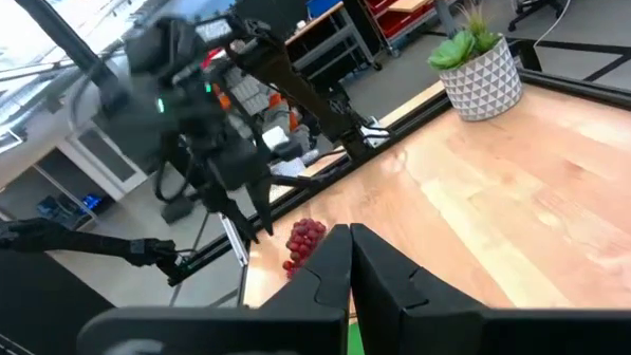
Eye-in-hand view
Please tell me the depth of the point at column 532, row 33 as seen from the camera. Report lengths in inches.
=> 104.8
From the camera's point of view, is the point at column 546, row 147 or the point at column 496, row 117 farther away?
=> point at column 496, row 117
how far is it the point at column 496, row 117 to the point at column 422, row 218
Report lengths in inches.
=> 10.7
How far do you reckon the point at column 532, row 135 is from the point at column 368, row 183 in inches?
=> 12.7
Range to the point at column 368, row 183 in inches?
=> 29.9
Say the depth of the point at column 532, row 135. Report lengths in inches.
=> 22.4
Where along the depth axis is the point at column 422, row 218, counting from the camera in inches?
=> 22.6
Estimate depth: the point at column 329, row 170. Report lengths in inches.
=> 35.2
